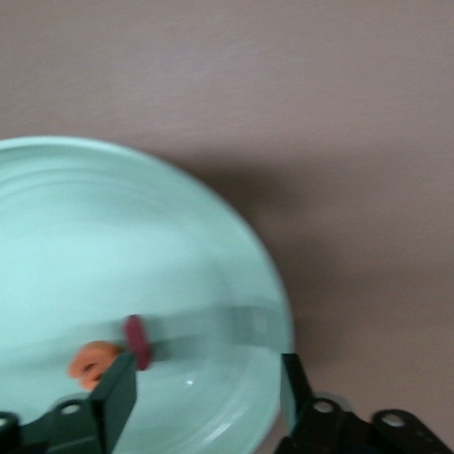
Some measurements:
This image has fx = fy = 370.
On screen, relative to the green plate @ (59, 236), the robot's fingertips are lower.
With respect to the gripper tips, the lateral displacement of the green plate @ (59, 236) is 7.0 centimeters to the left.
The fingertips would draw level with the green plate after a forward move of 1.1 centimeters.
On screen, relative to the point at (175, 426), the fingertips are higher.
